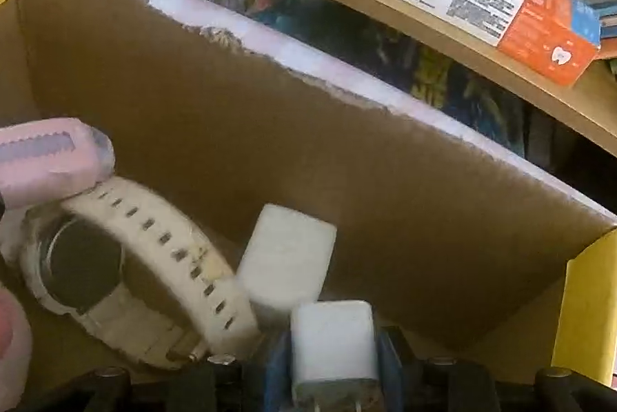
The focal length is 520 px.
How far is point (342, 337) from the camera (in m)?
0.133
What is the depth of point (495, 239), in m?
0.156
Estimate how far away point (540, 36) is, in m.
0.283
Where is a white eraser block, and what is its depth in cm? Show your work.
Location: (283, 268)
Endpoints: (263, 325), (303, 214)
Apparent span = √((303 - 263)² + (325 - 214)²) = 118 px
Real span ≈ 4.3 cm
Distance from the camera = focal length · real span / apparent span = 520 · 4.3 / 118 = 18.9 cm
